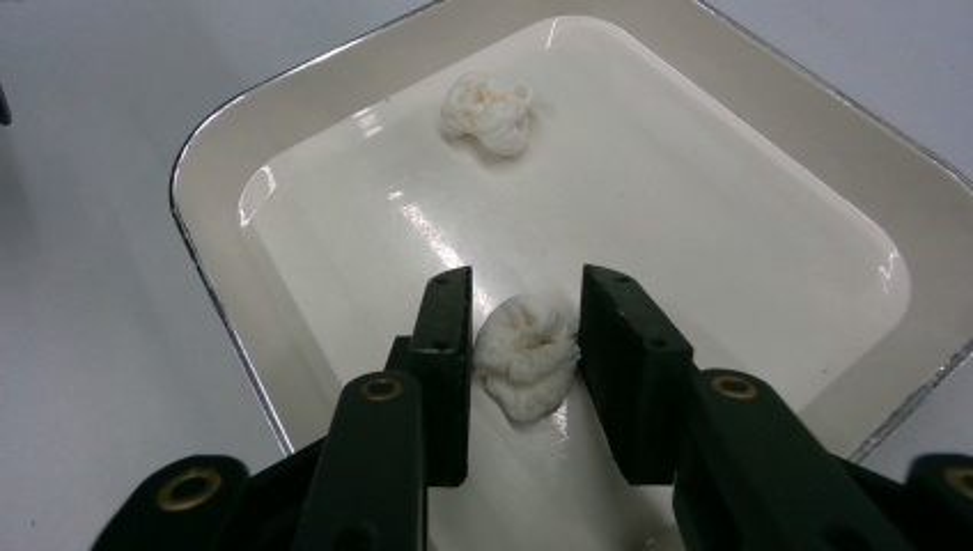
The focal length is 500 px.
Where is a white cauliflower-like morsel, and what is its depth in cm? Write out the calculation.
Location: (485, 106)
Endpoints: (443, 101), (527, 124)
Apparent size = √((527 - 443)² + (124 - 101)²) = 87 px
True size ≈ 2.4 cm
Distance from the camera = focal length × true size / apparent size = 500 × 2.4 / 87 = 13.8 cm
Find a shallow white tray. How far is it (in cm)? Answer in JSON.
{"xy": [707, 177], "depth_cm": 13.3}
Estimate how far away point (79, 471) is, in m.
0.11
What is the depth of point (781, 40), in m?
0.16
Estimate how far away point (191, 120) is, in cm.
15.5
